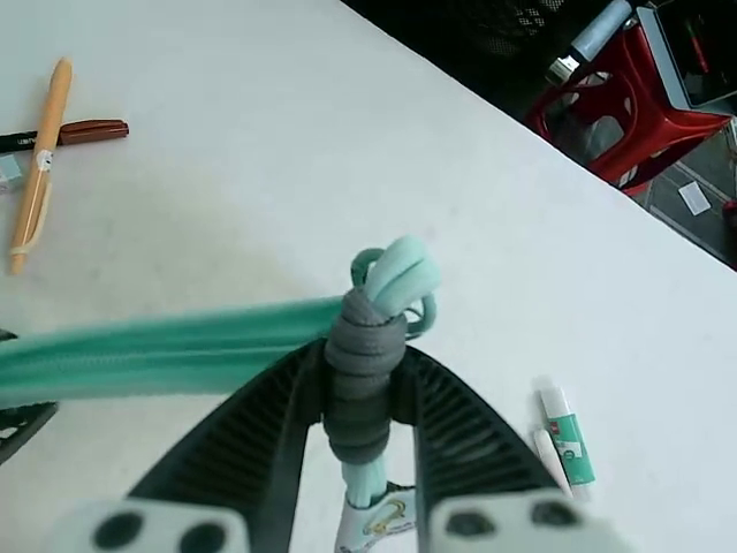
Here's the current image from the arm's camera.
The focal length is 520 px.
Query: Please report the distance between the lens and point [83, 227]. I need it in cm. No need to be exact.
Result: approximately 32 centimetres
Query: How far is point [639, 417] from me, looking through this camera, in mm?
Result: approximately 414 millimetres
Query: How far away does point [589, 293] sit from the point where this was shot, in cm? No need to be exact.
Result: approximately 42 centimetres
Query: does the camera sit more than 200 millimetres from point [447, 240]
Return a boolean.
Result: true
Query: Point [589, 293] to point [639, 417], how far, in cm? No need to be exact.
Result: approximately 10 centimetres
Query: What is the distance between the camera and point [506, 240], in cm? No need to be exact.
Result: approximately 41 centimetres
